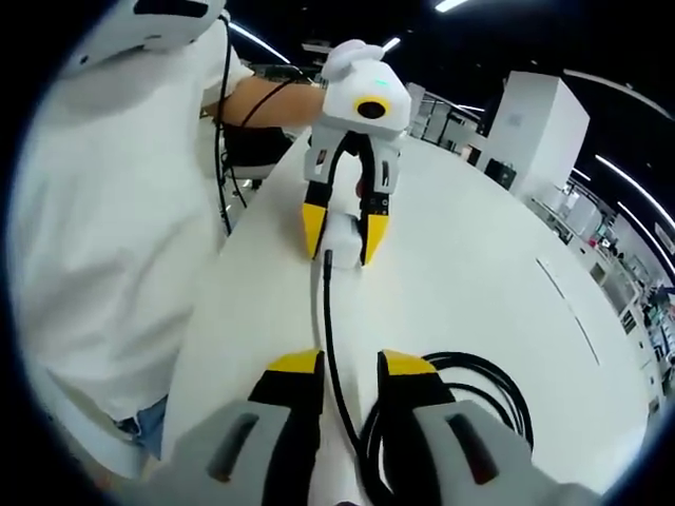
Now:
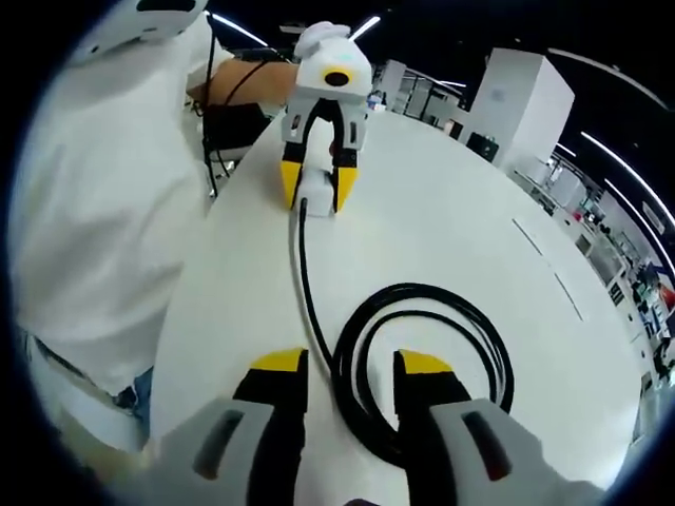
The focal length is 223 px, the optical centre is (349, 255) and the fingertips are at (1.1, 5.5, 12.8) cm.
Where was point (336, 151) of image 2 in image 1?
[365, 193]
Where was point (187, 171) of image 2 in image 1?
[197, 207]
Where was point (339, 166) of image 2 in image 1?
[368, 212]
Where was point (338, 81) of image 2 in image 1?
[372, 113]
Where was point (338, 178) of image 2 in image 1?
[367, 227]
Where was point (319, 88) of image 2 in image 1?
[350, 119]
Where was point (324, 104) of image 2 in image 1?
[352, 137]
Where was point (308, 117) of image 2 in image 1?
[335, 152]
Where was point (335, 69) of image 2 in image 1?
[370, 98]
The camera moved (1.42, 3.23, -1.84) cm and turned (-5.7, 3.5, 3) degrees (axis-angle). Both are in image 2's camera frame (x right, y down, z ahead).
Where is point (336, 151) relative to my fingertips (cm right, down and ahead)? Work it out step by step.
Same point in image 1: (365, 193)
Lens distortion: too large to triangulate
Depth ~ 22.9 cm
Right of the camera ~ -1.4 cm
Down from the camera ~ -11.7 cm
Offset = (right, down, depth) - fingertips = (-1.4, -11.7, 22.9) - (1.1, 5.5, 12.8) = (-2.5, -17.2, 10.1) cm
Between the fingers? no
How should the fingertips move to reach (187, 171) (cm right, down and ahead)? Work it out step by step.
Same point in image 1: (197, 207)
Lens distortion: too large to triangulate
Depth ~ 18.9 cm
Right of the camera ~ -18.4 cm
Down from the camera ~ -9.6 cm
Offset = (right, down, depth) - fingertips = (-18.4, -9.6, 18.9) - (1.1, 5.5, 12.8) = (-19.5, -15.1, 6.1) cm
Between the fingers? no
